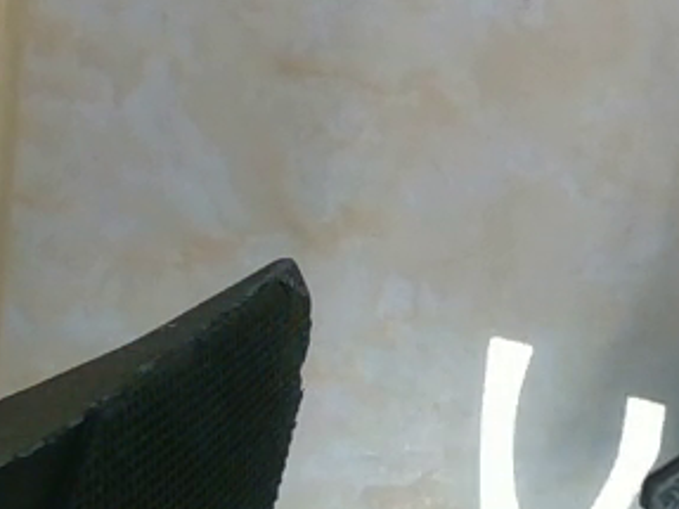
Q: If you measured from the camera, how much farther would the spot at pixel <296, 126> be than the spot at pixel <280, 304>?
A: 23.9 cm
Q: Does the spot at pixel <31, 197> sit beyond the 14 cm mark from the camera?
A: Yes
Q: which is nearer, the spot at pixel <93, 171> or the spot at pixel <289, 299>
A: The spot at pixel <289, 299>
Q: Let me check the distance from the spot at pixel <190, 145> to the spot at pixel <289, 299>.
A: 23.0 cm
